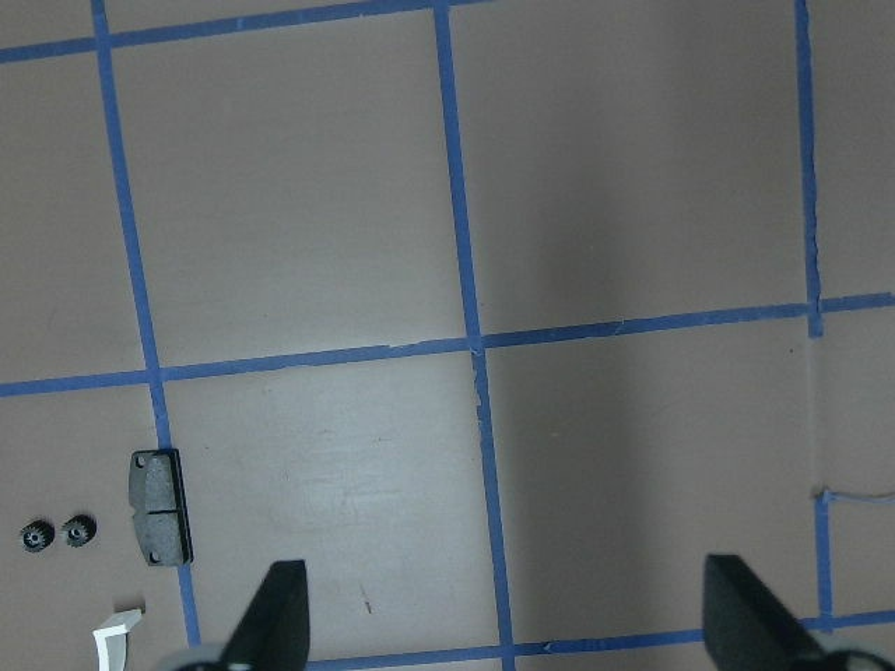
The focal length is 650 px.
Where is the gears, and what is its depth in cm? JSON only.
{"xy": [83, 529], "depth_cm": 48.7}
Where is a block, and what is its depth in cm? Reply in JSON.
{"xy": [158, 506], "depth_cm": 48.1}
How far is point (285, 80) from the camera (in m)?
0.453
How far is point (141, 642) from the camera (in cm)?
50.6
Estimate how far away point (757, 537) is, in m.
0.482
